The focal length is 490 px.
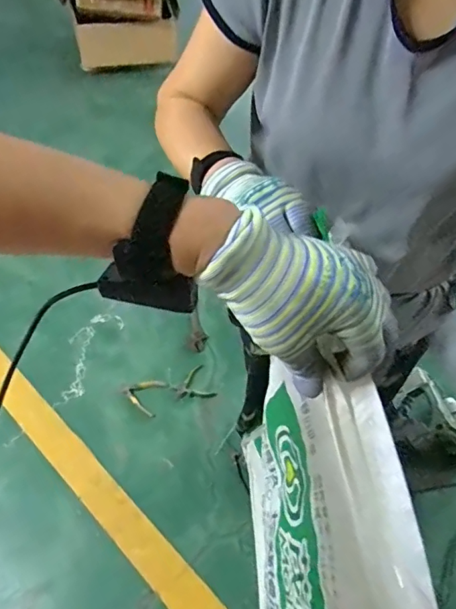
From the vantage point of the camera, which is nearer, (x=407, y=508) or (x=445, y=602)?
(x=407, y=508)

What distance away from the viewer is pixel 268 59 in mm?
513

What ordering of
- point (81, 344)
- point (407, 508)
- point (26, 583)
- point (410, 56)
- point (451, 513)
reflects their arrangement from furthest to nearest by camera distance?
point (81, 344)
point (451, 513)
point (26, 583)
point (410, 56)
point (407, 508)

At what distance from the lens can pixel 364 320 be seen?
32.3 centimetres

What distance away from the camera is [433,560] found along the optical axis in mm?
1369

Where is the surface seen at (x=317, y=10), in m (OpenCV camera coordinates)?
(0.084, -0.277, 0.461)

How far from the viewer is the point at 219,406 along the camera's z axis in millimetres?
1497

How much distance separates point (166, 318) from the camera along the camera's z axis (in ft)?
5.479

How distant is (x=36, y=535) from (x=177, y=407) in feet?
1.681

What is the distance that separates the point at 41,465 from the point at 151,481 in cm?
32.1

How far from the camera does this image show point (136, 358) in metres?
1.607

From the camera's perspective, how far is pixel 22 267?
180.0 cm

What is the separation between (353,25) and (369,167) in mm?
132

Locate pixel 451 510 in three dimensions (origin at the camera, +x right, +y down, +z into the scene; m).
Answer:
(0.659, 0.607, 1.439)

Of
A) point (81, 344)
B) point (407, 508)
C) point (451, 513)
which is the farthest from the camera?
point (81, 344)

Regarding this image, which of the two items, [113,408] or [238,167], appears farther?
[113,408]

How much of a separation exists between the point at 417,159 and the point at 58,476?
51.42 inches

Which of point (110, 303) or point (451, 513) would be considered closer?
point (451, 513)

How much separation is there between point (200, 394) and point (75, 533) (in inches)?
20.25

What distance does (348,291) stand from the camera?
31.5cm

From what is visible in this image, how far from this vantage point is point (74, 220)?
288mm

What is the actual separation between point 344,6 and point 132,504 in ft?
4.325

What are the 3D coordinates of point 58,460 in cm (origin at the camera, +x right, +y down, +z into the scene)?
(-49.3, 45.3, 142.3)
